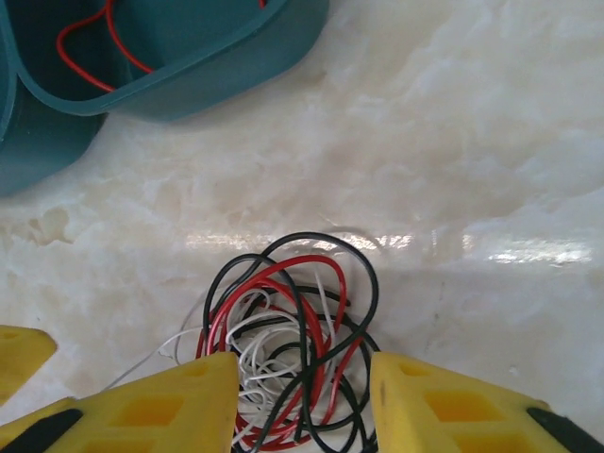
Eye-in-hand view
**Question:** distance camera the point at (440, 25)
(in m)
**Answer:** ~0.184 meters.

**Question:** does the point at (76, 196) sit further than 0.62 meters away from the lens
**Answer:** No.

**Question:** What distance is the point at (360, 250) from the camera at in m?
**Answer:** ~0.198 meters.

**Question:** Tell me: the point at (136, 421) or the point at (426, 95), which is nearer the camera?
**Answer:** The point at (136, 421).

**Question:** Guess how far the point at (494, 406) is from the lens. (in m)
**Answer:** ~0.065 meters.

